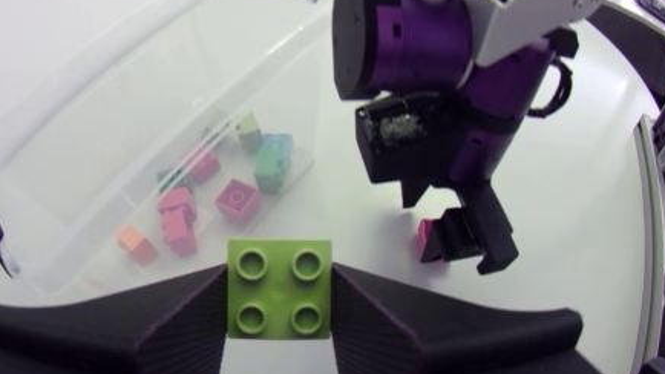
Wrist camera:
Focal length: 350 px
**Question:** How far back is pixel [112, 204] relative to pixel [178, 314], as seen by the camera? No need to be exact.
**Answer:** About 8cm further away.

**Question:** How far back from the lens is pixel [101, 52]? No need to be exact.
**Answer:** Somewhere near 24cm.

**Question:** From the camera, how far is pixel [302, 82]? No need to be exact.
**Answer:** Close to 26cm.

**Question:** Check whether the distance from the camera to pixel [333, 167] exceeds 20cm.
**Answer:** Yes

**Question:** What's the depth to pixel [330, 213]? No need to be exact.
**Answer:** Approximately 33cm.

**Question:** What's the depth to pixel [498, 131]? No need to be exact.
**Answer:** Looks like 19cm.

